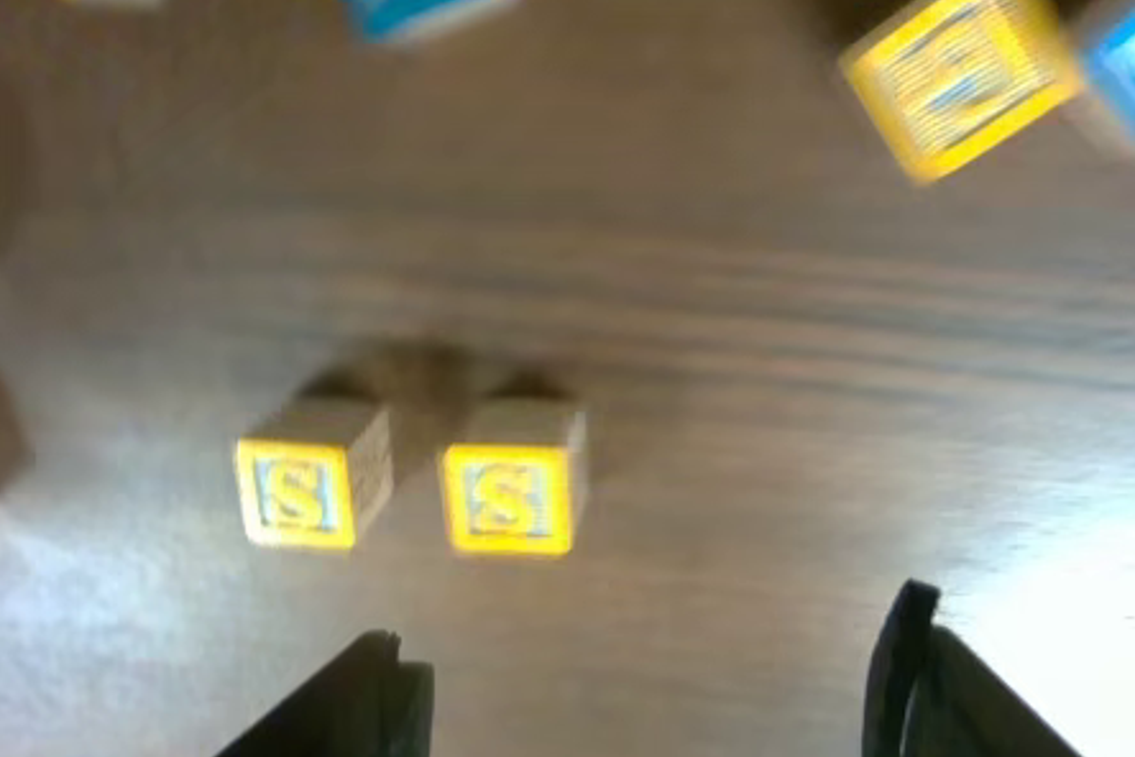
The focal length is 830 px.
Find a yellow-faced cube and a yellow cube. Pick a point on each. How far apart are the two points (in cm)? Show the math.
Yellow-faced cube: pixel (315, 459), depth ≈ 21.4 cm
Yellow cube: pixel (962, 70), depth ≈ 16.1 cm
Difference across the image ≈ 16.5 cm
Depth difference = 21.4 − 16.1 = 5.3 cm
Total distance = √(difference across the image² + depth difference²) = √(16.5² + 5.3²) = 17.3 cm
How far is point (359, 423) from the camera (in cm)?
22.5
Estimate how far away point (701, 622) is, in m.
0.255
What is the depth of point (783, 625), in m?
0.252
